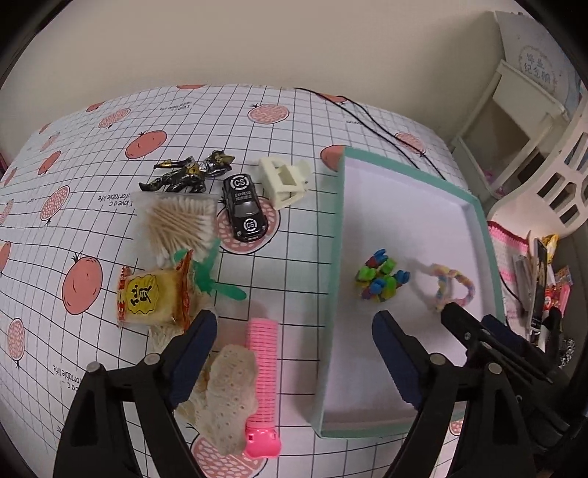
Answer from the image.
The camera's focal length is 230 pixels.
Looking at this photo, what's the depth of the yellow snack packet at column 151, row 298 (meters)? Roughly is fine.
0.12 m

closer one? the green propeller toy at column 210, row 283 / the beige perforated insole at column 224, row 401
The beige perforated insole

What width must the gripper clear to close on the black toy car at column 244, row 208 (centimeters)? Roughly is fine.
3 cm

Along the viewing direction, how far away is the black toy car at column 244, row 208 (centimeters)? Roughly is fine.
19 cm

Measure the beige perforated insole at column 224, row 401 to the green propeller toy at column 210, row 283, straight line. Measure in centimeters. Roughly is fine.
9 cm

